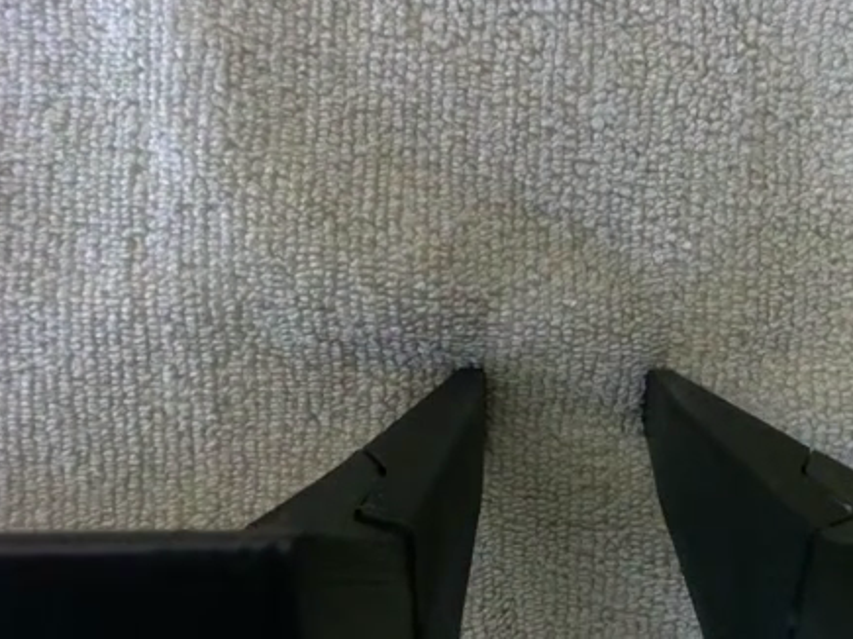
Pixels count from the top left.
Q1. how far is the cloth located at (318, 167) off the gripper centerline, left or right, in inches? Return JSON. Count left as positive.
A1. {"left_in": 1.6}

